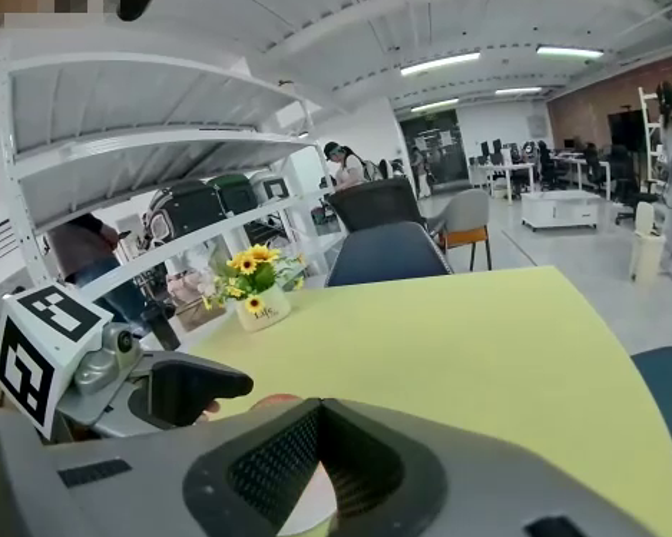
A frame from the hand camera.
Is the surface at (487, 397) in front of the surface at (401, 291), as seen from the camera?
yes
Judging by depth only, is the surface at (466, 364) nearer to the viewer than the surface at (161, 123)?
yes
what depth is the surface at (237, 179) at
45.3 inches
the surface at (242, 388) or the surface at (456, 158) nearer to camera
the surface at (242, 388)
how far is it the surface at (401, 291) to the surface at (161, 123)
73.2 inches
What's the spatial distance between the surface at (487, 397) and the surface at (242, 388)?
10.6 inches
